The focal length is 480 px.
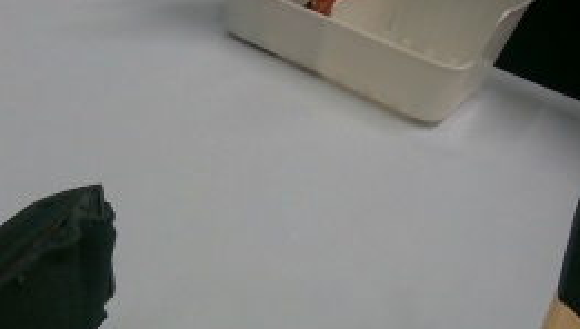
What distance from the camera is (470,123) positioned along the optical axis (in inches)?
15.47

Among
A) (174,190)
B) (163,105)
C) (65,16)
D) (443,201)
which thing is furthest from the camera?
(65,16)

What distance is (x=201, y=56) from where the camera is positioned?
0.39 m

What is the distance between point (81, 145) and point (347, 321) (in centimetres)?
17.3

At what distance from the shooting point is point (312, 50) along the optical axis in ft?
1.28

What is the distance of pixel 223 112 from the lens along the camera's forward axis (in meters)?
0.33

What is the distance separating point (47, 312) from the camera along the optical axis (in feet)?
0.22

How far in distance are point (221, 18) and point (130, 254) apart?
317 mm

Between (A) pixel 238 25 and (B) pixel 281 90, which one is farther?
(A) pixel 238 25

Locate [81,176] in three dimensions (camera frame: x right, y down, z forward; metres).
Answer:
(-0.107, 0.006, 0.246)

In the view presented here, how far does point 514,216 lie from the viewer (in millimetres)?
297

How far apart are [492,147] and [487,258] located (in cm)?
13.4

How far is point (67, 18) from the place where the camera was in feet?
1.32

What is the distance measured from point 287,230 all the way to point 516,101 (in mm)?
312

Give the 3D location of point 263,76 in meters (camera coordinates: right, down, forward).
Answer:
(-0.021, -0.069, 0.385)

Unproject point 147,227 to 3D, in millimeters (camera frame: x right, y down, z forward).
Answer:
(-67, 30, 226)

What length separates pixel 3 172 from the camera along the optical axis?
23.8 cm

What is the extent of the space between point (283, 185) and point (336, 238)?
0.05m

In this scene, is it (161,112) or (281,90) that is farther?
(281,90)

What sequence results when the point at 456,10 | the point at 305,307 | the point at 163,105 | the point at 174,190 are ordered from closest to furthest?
the point at 305,307
the point at 174,190
the point at 163,105
the point at 456,10

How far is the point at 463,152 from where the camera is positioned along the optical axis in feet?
1.15

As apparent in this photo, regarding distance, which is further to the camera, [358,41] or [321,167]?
[358,41]

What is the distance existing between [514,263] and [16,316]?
25.5 cm
